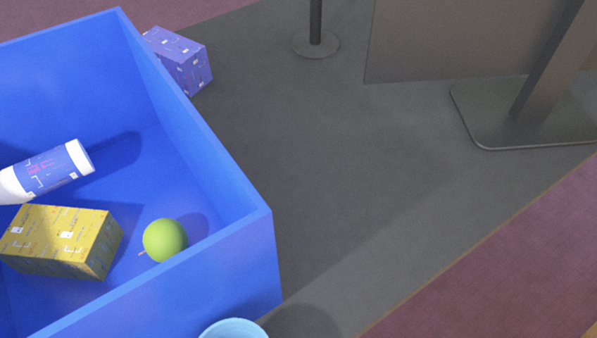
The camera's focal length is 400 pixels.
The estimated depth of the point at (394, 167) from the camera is 25.6 inches.
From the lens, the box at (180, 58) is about 27.9 inches away.
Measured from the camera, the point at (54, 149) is 21.3 inches away.
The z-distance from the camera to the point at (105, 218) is 20.7 inches.
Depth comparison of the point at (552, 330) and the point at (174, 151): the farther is the point at (552, 330).
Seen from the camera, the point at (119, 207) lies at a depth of 23.9 inches.
